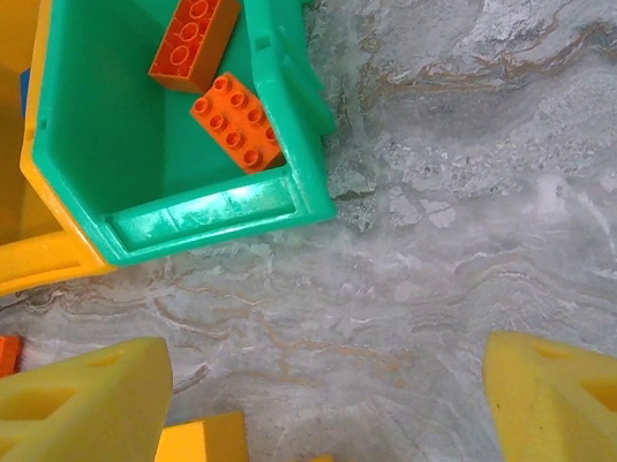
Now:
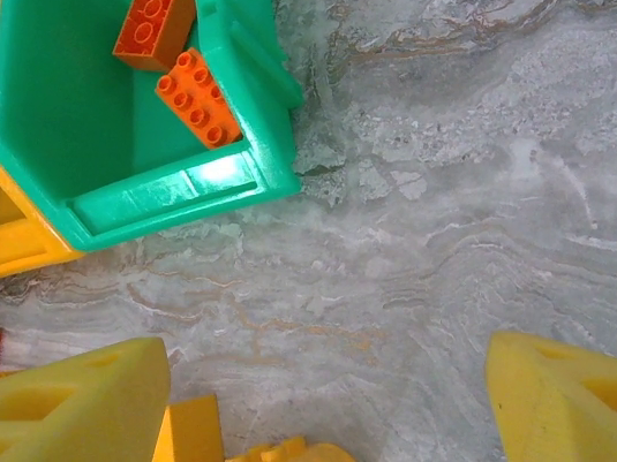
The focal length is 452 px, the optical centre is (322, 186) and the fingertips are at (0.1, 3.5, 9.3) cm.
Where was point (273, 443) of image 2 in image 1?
[300, 460]
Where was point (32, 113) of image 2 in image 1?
[77, 131]
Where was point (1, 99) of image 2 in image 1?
[50, 117]
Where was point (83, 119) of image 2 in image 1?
[121, 137]
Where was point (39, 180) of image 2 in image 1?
[82, 196]
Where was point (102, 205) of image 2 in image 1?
[139, 222]
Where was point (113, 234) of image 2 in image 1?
[149, 250]
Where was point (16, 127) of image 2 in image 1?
[63, 144]
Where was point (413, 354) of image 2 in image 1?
[441, 377]
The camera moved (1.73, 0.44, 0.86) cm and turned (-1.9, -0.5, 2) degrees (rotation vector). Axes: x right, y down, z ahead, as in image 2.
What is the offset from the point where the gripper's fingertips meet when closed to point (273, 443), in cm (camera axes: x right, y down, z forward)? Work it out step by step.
Match in image 1: (300, 460)
Lens distortion: small
Corrected for the turn = (300, 460) rotated by (1.9, 0.5, -2) degrees = (313, 440)
Disparity in x = 313 - 273 = 40 px
Pixels from centre = 313 - 322 = -9 px
Depth = (focal length * move right - pixels from centre * move ahead) / disparity = (452 * 1.73 - (-9) * 0.86) / 40 = (781.96 - (-7.74)) / 40 = 789.7 / 40 = 19.7 cm
Right of the camera ~ -2.2 cm
Down from the camera ~ 11.3 cm
From the fingertips = (right, down, depth) - fingertips = (-2.2, 11.3, 19.7) - (0.1, 3.5, 9.3) = (-2.3, 7.8, 10.4) cm
Would the fingertips close on that exact spot? no
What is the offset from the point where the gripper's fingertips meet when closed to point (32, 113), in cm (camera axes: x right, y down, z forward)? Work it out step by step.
Match in image 1: (77, 131)
Lens distortion: small
Corrected for the turn = (77, 131) rotated by (1.9, 0.5, -2) degrees = (79, 125)
Disparity in x = 79 - 32 = 47 px
Pixels from centre = 79 - 322 = -243 px
Depth = (focal length * move right - pixels from centre * move ahead) / disparity = (452 * 1.73 - (-243) * 0.86) / 47 = (781.96 - (-208.98)) / 47 = 990.94 / 47 = 21.1 cm
Right of the camera ~ -13.7 cm
Down from the camera ~ -3.4 cm
From the fingertips = (right, down, depth) - fingertips = (-13.7, -3.4, 21.1) - (0.1, 3.5, 9.3) = (-13.8, -6.9, 11.8) cm
Would the fingertips close on that exact spot? no
